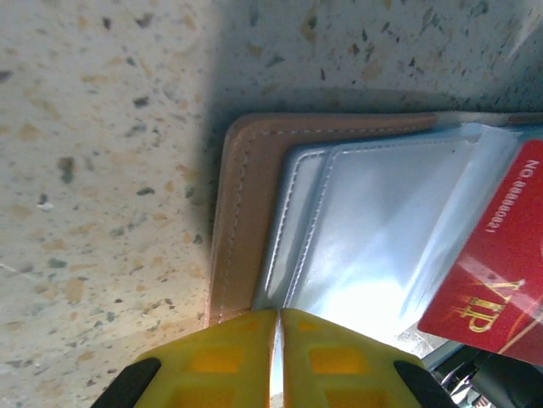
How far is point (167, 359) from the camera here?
6.3 centimetres

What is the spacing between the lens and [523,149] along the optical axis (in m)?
0.103

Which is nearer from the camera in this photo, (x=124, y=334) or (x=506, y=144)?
(x=124, y=334)

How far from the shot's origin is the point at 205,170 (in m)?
0.063

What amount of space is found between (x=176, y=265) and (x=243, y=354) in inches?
0.91

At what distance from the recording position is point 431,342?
0.795 ft

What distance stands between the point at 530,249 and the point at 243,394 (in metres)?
0.117

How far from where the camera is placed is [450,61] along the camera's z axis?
0.086 meters

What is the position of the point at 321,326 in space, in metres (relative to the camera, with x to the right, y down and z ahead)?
(0.011, 0.028, 0.076)

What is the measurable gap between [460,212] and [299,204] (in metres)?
0.071

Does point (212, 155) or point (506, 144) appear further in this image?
point (506, 144)

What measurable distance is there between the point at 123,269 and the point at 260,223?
1.14 inches

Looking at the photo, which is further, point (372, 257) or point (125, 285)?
point (372, 257)

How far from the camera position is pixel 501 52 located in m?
0.097

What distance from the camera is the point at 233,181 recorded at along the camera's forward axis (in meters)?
0.063

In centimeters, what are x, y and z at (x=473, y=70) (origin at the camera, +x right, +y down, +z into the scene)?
(5.8, -3.8, 9.4)

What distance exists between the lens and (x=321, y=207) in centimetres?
7.5
